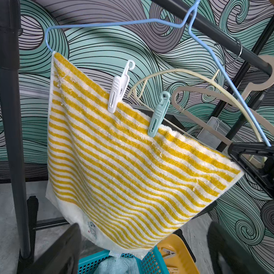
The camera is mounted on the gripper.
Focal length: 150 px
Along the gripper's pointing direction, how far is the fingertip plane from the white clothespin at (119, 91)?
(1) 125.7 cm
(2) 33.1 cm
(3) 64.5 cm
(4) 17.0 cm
4
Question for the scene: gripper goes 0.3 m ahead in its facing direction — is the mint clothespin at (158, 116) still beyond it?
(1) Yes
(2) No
2
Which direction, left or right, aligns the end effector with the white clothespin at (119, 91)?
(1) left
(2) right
1
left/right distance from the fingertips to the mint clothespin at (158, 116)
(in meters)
right by 0.019 m
